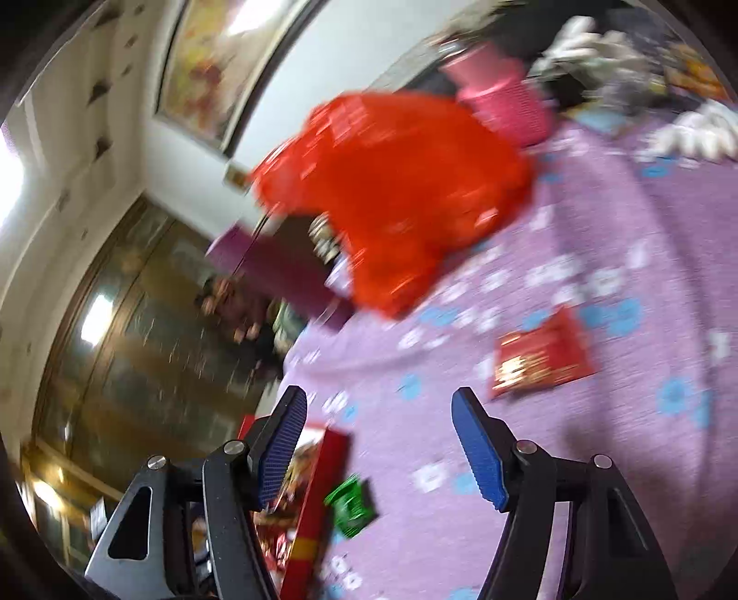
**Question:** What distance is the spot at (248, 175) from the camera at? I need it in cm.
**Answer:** 212.5 centimeters

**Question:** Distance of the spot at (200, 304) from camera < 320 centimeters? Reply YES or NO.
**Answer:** YES

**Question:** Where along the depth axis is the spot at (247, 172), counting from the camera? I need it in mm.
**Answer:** 2099 millimeters

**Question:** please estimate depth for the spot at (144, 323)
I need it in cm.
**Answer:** 237.9 centimeters

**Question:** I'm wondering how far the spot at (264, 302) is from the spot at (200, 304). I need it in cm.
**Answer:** 74.2 centimeters

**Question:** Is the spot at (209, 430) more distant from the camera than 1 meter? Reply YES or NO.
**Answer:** YES

